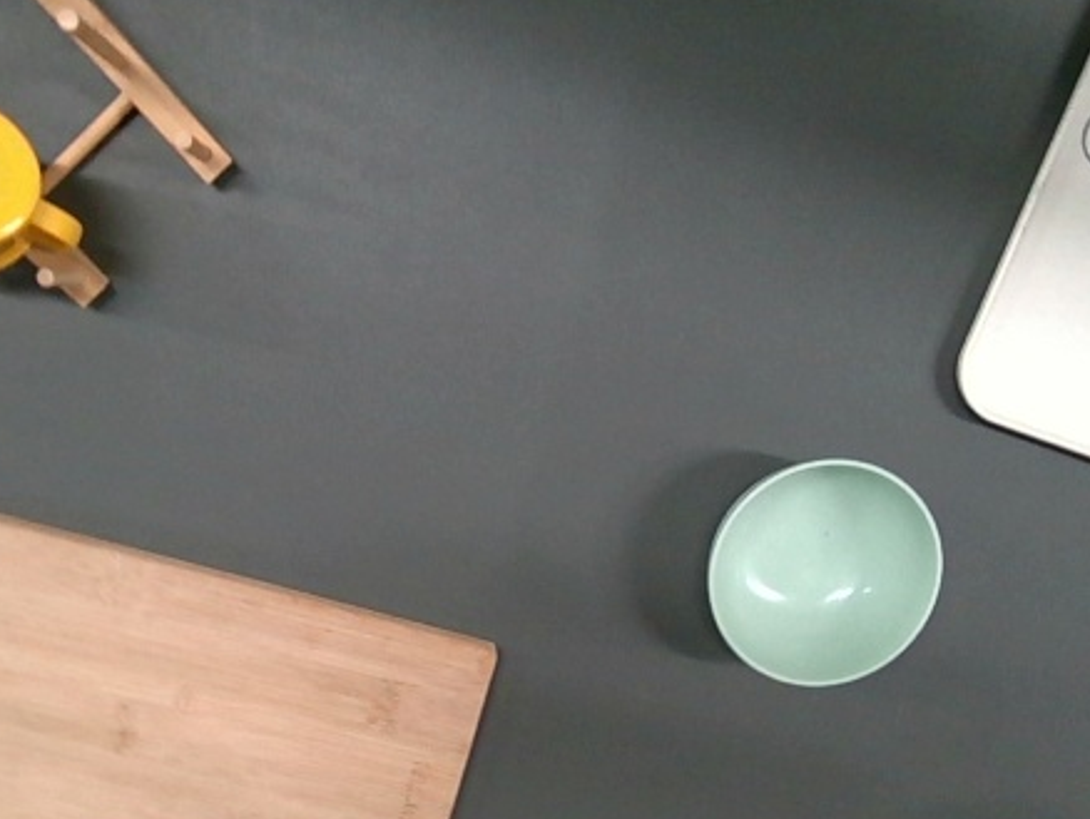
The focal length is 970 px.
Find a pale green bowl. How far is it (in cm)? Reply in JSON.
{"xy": [829, 548], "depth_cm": 59.0}
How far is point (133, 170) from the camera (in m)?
0.543
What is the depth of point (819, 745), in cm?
63.3
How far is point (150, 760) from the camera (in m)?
0.610
